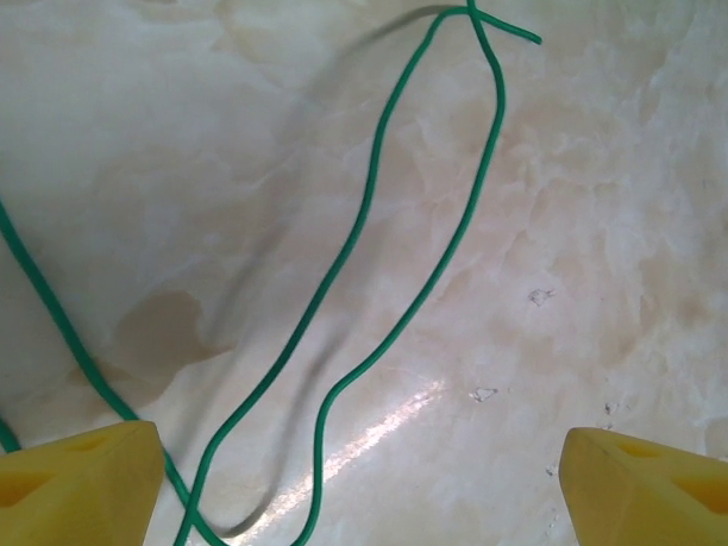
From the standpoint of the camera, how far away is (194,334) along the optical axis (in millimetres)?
143

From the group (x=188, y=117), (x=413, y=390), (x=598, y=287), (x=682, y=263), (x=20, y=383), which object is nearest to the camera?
(x=20, y=383)

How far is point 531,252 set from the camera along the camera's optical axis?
0.687ft

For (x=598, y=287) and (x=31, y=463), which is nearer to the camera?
(x=31, y=463)

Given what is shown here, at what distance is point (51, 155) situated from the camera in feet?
0.421

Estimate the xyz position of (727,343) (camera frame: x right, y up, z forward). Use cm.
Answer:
(21.7, -4.2, 27.9)

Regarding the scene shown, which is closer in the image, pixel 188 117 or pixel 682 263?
pixel 188 117

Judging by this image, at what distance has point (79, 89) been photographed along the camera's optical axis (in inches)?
5.20

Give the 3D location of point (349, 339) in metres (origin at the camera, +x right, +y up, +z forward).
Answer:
(-0.005, -0.024, 0.167)

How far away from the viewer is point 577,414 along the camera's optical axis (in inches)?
8.57

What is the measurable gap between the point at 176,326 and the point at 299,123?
7.9cm

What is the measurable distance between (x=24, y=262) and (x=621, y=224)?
0.828ft

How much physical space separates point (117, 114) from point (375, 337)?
0.360ft

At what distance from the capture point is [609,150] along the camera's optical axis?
0.238 metres

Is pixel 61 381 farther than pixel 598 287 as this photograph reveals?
No

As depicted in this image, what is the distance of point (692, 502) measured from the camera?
0.209 feet

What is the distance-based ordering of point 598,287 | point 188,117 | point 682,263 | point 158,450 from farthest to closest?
point 682,263, point 598,287, point 188,117, point 158,450

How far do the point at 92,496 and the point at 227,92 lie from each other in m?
0.123

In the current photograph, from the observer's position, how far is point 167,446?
13.8 cm

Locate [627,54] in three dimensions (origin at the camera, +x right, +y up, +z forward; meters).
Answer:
(0.140, 0.116, 0.249)

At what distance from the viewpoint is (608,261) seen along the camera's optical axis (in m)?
0.233

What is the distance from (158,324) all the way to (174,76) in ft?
0.251

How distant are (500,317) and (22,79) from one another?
0.183 meters
